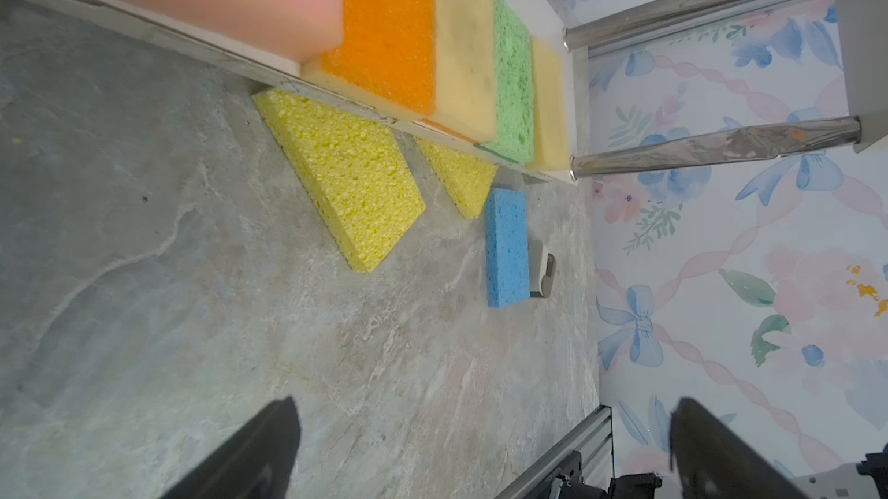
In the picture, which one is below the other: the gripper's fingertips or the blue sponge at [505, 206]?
the gripper's fingertips
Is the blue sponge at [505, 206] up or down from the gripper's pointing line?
down
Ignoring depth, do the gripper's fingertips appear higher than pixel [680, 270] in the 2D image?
no
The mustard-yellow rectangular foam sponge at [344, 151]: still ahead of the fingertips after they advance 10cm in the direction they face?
yes
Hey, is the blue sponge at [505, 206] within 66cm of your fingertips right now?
yes
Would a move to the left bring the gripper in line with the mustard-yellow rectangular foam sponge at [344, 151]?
yes
